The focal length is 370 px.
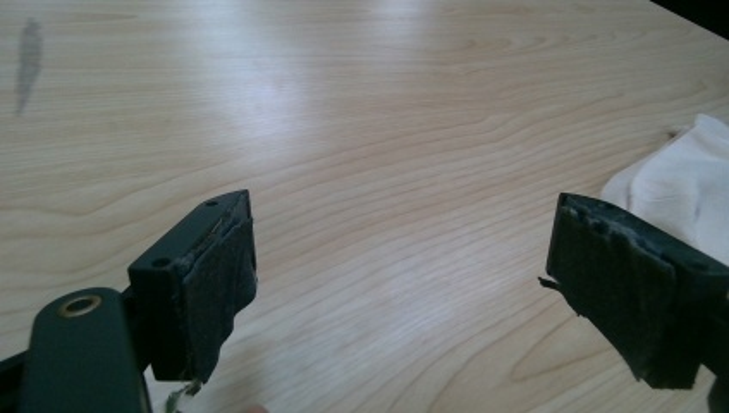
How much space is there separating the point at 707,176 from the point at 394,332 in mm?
232

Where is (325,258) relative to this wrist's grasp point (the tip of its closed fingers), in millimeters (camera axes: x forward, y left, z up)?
(35, 25, -13)

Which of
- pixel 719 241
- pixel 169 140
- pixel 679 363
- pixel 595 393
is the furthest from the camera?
pixel 719 241

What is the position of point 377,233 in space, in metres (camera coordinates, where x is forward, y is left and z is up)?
(0.162, -0.005, -0.011)

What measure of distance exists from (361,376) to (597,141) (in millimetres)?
227

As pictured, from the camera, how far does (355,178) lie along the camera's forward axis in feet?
0.594

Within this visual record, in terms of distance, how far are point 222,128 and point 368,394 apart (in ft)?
0.459

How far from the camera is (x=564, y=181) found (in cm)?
21.4

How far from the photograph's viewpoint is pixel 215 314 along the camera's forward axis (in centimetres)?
7.8

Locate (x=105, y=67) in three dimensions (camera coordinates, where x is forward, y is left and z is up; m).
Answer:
(0.198, 0.139, 0.074)

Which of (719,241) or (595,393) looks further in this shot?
(719,241)

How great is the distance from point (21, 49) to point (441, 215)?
233 millimetres

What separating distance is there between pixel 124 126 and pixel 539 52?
1.076 feet

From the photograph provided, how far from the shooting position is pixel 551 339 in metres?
0.145

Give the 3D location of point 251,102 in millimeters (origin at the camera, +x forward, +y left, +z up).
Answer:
(203, 62, 57)

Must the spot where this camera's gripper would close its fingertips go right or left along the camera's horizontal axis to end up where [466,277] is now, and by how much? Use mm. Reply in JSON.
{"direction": "right", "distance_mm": 33}

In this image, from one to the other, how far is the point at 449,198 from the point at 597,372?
93mm

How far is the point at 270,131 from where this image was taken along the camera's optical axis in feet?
0.627

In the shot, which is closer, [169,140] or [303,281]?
[303,281]

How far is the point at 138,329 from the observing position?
0.066 metres

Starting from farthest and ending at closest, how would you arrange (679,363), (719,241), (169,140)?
(719,241) > (169,140) > (679,363)

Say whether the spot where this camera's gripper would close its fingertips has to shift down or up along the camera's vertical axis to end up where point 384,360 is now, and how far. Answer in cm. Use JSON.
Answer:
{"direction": "down", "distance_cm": 4.5}

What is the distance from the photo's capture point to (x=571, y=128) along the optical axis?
25.6cm

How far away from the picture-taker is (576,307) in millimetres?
88

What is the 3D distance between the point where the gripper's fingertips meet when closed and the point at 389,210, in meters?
0.059

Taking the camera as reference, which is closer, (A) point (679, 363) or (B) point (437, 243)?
(A) point (679, 363)

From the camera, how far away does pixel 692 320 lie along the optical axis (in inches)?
2.50
